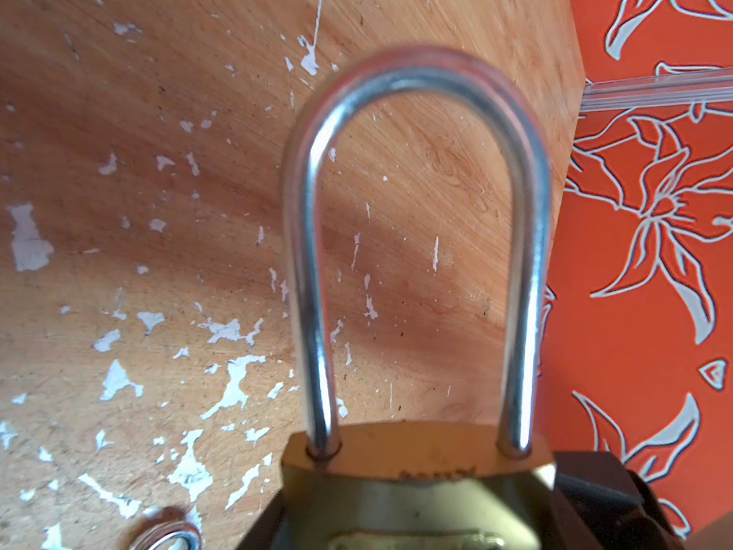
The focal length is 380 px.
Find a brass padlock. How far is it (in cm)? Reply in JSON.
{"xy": [417, 503], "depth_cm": 7.5}
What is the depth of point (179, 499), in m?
0.173
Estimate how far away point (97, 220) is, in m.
0.135
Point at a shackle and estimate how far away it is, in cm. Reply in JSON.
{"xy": [413, 67], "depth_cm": 5.8}
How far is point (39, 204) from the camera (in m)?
0.122
